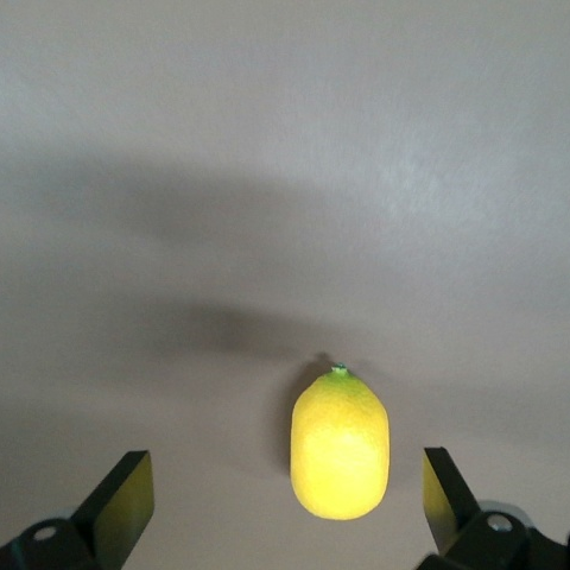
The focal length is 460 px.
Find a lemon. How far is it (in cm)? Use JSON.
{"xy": [340, 445], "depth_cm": 23.6}
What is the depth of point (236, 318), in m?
0.28
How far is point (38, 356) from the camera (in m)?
0.29
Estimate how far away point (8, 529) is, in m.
0.31
